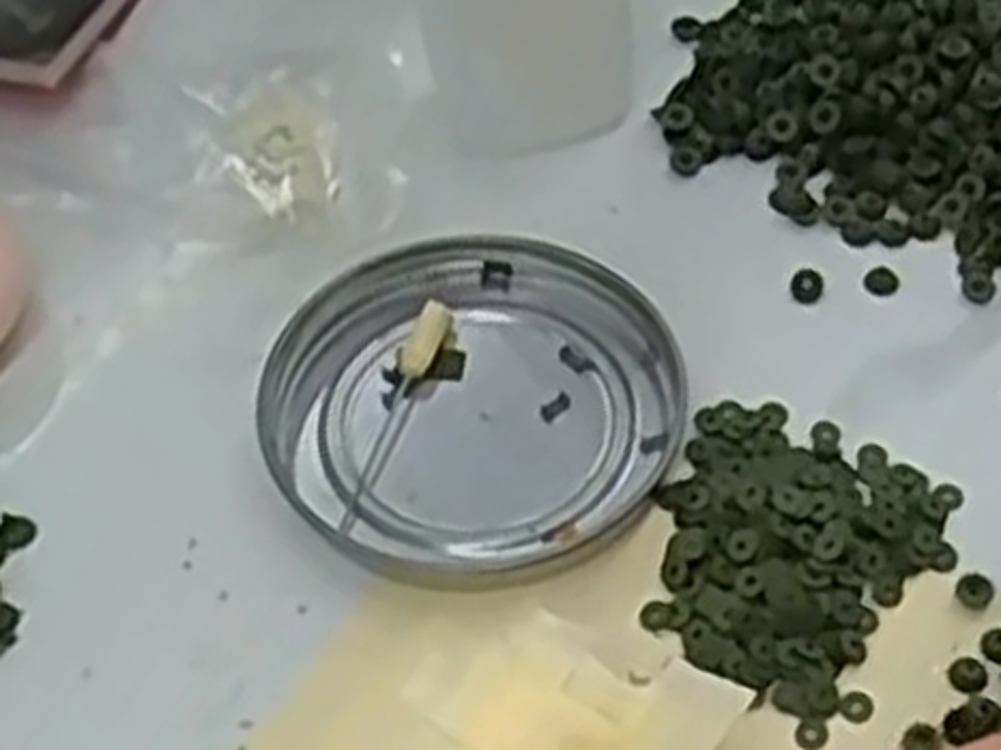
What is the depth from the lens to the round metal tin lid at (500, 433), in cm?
31.8
